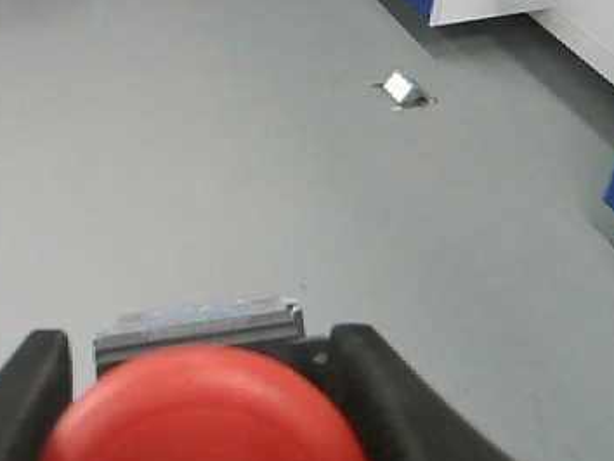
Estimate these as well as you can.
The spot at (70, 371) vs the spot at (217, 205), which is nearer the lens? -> spot at (70, 371)
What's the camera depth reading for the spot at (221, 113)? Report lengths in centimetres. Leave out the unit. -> 192
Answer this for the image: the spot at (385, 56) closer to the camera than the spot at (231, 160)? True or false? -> False
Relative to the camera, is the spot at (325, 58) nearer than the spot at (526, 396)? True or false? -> False
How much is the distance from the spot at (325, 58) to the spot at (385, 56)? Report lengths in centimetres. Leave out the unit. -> 15
